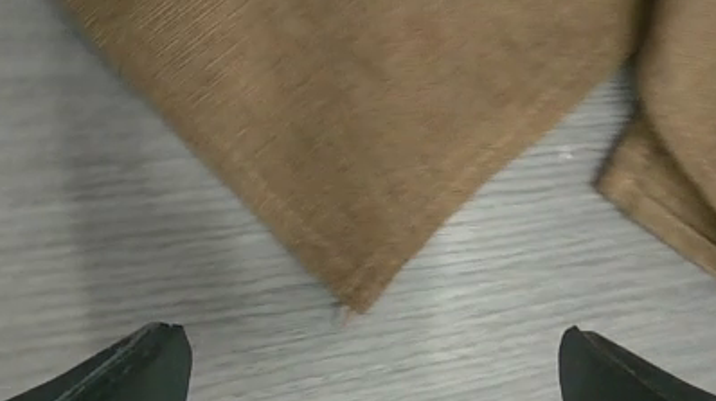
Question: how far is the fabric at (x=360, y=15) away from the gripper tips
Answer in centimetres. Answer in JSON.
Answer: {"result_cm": 9.1}

